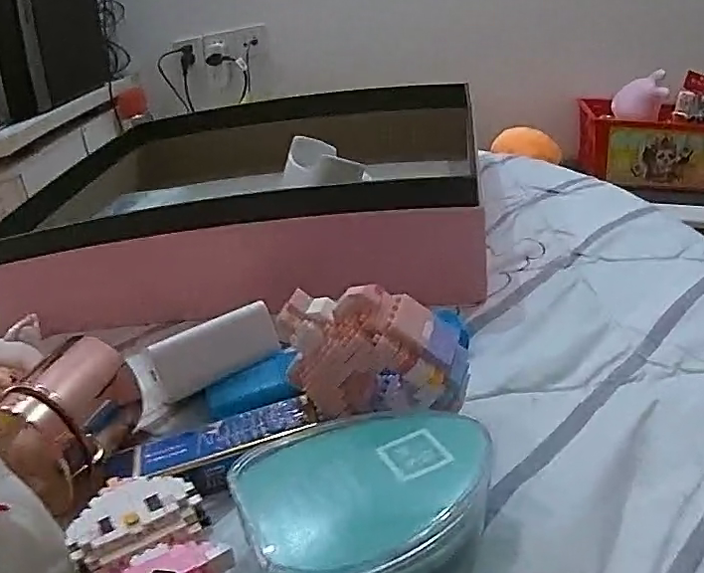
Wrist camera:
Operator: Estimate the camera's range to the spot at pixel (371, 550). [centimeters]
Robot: Around 12.8 cm.
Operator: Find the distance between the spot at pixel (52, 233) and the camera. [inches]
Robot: Around 11.3 in.
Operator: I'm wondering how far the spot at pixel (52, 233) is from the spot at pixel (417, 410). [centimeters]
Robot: Around 21.7 cm.
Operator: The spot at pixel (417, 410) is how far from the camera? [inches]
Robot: Around 6.9 in.
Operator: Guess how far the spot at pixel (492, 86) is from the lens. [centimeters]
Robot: Around 139.1 cm.
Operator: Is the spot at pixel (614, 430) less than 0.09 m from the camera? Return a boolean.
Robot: False
